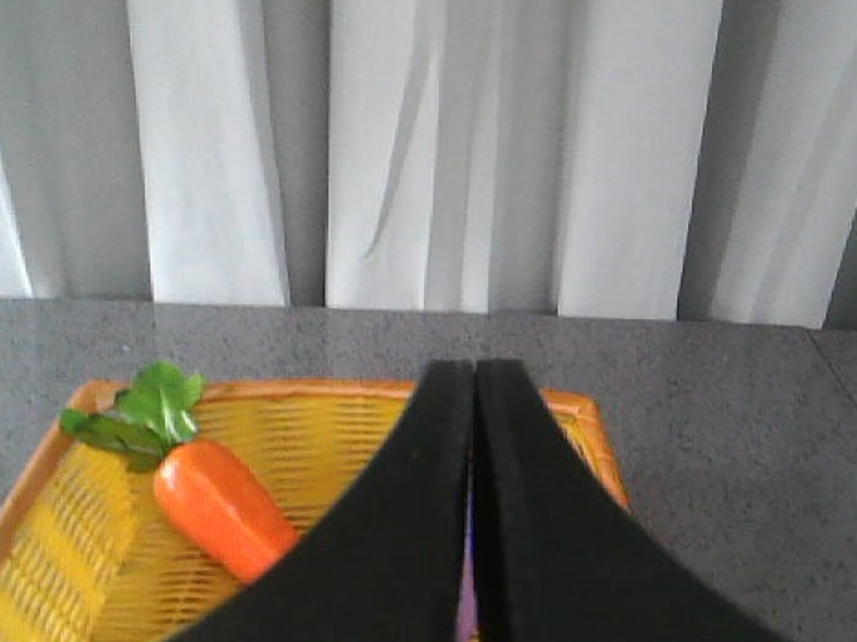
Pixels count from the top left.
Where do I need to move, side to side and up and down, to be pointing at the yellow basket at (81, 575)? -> 19.1 cm left / 24.5 cm down
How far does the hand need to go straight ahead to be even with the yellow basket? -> Around 24.5 cm
